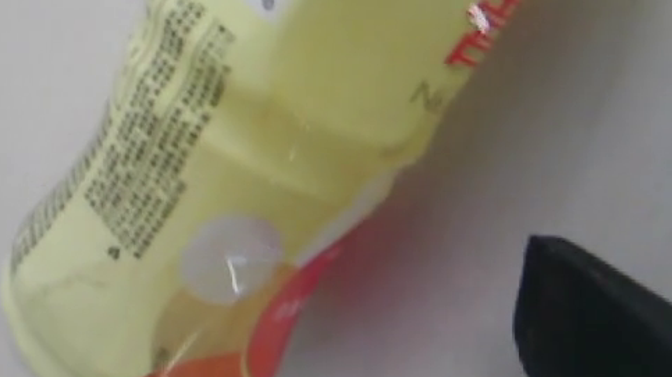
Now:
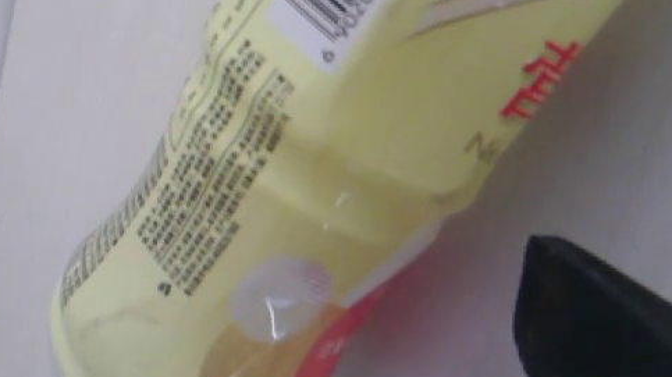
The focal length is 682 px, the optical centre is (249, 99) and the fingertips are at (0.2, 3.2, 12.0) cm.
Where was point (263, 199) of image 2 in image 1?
[209, 157]
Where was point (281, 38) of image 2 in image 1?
out of view
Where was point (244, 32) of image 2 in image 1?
out of view
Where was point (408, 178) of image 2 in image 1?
[354, 130]
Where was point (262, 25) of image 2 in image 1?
out of view
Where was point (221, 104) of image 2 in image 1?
[163, 59]
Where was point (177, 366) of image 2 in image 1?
[129, 332]
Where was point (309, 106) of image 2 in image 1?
[250, 56]
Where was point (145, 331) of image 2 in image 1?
[95, 297]
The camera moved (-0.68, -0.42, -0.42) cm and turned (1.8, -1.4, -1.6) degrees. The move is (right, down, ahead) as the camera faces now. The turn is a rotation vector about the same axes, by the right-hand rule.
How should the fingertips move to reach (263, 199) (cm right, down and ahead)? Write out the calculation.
Same point in image 1: (209, 157)
Lens distortion: small
With the camera's turn undone = (209, 157) rotated by (-1.8, 1.4, 1.6) degrees = (224, 178)
Parallax in x = 224 - 263 = -39 px
Pixels from centre = 224 - 249 = -25 px
Depth = (focal length * move right - pixels from centre * move ahead) / parallax = (682 * (-0.68) - (-25) * (-0.42)) / (-39) = (-463.76 - 10.5) / (-39) = -474.26 / (-39) = 12.2 cm
Right of the camera = (x - centre x) * depth / focal length = (263 - 249) * 12.2 / 682 = 0.3 cm
Down from the camera = (y - centre y) * depth / focal length = (199 - 99) * 12.2 / 682 = 1.8 cm
From the fingertips = (right, down, depth) - fingertips = (0.3, 1.8, 12.2) - (0.2, 3.2, 12.0) = (0.1, -1.4, 0.2) cm
Between the fingers? maybe
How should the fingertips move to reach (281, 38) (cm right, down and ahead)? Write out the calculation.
Same point in image 1: out of view, so can't triangulate
Depth by eye: about 11.3 cm
Right of the camera = (x - centre x) * depth / focal length = (281 - 249) * 11.3 / 682 = 0.5 cm
Down from the camera = (y - centre y) * depth / focal length = (38 - 99) * 11.3 / 682 = -1.0 cm
From the fingertips = (right, down, depth) - fingertips = (0.5, -1.0, 11.3) - (0.2, 3.2, 12.0) = (0.3, -4.2, -0.7) cm
Between the fingers? no
